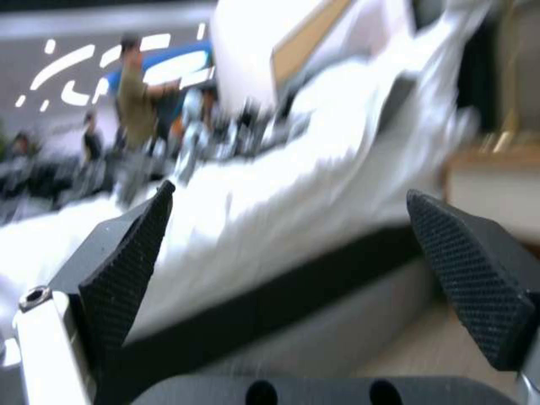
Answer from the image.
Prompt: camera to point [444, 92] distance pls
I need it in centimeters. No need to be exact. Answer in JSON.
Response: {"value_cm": 93}

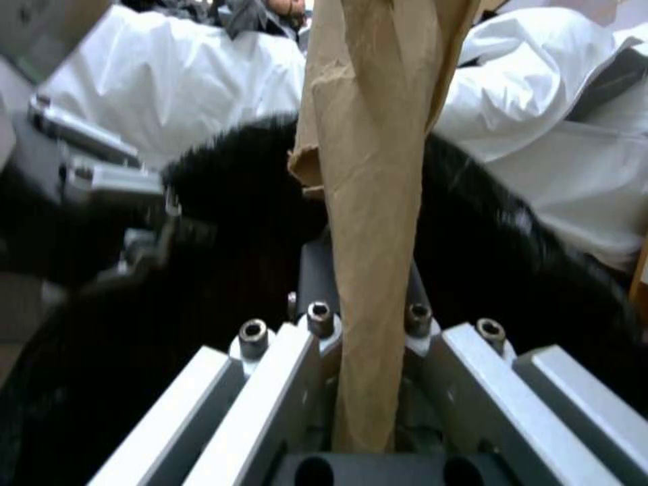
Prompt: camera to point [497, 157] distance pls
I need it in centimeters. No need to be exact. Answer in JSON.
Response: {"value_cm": 63}

